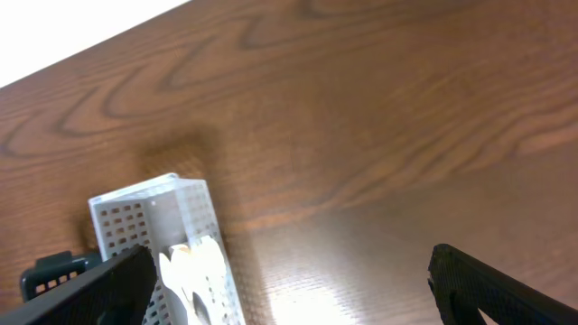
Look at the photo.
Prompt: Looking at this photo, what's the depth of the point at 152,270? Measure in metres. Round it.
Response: Approximately 0.10 m

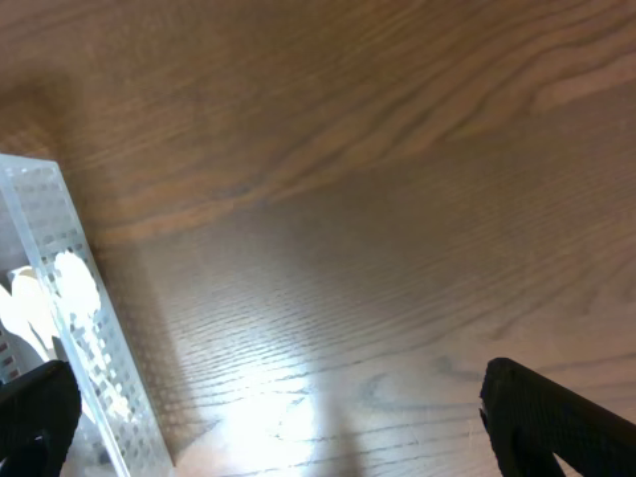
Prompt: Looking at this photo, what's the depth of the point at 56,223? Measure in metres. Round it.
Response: Approximately 0.32 m

